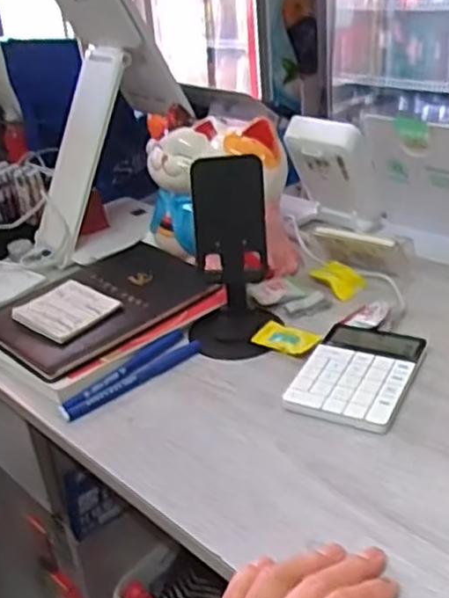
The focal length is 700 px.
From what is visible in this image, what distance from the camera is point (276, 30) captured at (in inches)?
92.91

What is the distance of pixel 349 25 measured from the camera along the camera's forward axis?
2381 mm

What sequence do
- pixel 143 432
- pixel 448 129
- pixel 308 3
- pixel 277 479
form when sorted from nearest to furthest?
pixel 277 479 < pixel 143 432 < pixel 448 129 < pixel 308 3

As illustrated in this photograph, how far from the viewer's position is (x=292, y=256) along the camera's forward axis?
731 millimetres

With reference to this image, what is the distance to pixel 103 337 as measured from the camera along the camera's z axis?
0.645 metres

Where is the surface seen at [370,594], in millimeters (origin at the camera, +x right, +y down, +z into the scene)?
(80, 163, 389)

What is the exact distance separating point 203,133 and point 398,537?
1.458 feet

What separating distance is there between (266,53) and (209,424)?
205.8 cm

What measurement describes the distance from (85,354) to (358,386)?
0.788ft

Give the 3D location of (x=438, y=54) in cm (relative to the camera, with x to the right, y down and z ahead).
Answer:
(64.6, -74.0, 217.3)

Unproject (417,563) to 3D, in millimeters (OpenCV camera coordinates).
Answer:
(117, 161, 429)

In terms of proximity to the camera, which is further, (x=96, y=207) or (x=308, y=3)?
(x=308, y=3)

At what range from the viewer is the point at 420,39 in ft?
7.258

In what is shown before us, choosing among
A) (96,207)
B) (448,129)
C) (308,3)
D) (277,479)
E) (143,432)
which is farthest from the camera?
(308,3)

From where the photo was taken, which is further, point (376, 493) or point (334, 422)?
point (334, 422)

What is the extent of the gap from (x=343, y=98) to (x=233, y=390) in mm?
2061

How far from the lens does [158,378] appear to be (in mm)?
611

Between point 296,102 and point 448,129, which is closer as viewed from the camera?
point 448,129

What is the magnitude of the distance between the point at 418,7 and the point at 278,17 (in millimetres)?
455

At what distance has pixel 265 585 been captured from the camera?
0.408 metres

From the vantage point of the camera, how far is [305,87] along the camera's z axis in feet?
8.205

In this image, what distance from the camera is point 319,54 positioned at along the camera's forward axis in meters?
2.414

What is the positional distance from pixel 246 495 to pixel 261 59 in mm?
2136
